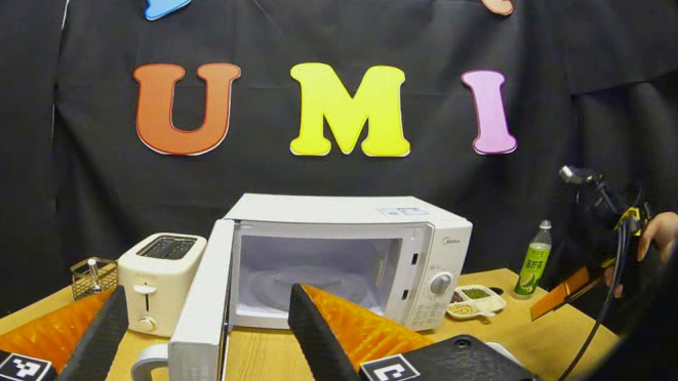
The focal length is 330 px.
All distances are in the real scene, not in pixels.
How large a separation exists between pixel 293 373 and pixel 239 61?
2.734 ft

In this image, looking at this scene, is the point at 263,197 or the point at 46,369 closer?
the point at 46,369

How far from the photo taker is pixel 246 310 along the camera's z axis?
500 mm

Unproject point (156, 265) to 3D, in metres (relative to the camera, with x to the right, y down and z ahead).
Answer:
(-0.251, 0.133, 0.409)

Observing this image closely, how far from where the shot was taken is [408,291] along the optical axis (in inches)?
20.49

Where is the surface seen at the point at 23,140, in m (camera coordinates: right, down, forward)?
(-0.768, -0.121, 0.522)

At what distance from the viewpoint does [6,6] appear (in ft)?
1.21

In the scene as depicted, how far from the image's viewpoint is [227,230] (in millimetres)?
397

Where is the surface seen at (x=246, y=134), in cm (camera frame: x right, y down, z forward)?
(-23.8, -16.6, 81.9)

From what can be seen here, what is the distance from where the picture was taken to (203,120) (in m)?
0.78

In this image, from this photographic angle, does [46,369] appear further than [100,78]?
No

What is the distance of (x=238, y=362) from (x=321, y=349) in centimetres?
39.2

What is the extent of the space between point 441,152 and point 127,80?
0.92 m

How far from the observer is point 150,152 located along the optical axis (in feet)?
2.45

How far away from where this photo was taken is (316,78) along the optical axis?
33.62 inches

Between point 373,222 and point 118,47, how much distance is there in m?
0.85

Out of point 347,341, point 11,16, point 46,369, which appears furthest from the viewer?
point 11,16

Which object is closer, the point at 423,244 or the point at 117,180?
the point at 423,244

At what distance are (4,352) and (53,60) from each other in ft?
3.19

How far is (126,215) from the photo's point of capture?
0.74 meters

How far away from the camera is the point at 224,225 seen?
1.371ft

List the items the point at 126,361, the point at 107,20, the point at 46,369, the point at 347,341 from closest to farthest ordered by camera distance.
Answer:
1. the point at 46,369
2. the point at 347,341
3. the point at 126,361
4. the point at 107,20

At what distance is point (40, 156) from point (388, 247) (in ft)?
2.86
